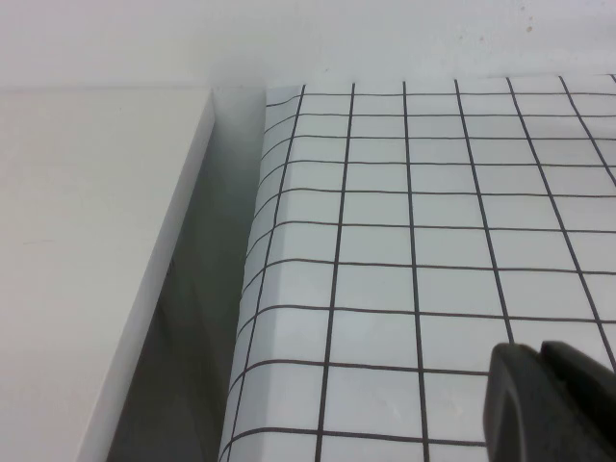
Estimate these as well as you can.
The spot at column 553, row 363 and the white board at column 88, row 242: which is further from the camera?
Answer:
the white board at column 88, row 242
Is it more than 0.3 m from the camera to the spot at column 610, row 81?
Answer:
yes
